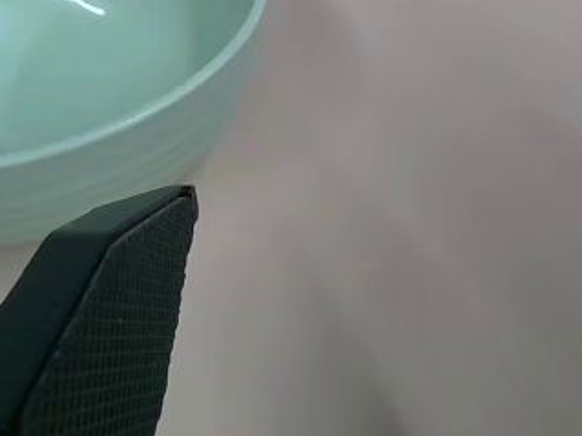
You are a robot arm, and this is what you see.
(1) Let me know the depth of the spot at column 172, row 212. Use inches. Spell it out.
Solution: four inches
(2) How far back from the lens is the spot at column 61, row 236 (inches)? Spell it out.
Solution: three inches
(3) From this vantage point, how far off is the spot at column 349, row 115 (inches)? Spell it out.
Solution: nine inches
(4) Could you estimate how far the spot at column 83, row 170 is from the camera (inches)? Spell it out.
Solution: six inches
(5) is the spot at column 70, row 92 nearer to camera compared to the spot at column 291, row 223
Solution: no
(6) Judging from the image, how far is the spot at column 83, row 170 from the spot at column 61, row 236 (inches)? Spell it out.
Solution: three inches
